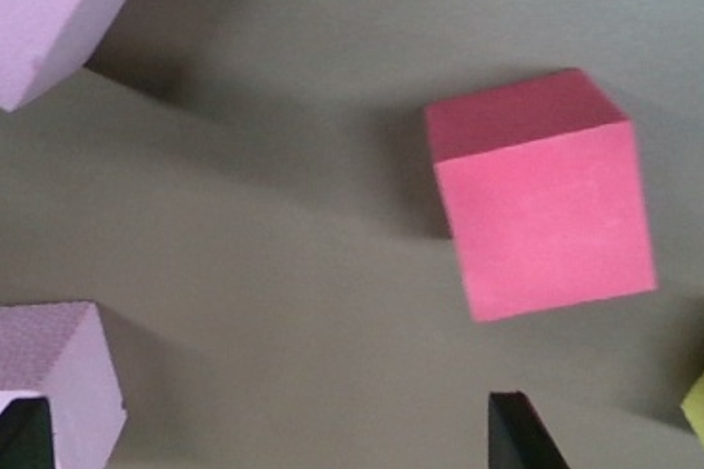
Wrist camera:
Operator: Want to know: the light pink foam cube at pixel (0, 355) or the pink block at pixel (535, 159), nearer the gripper tips?
Robot: the pink block
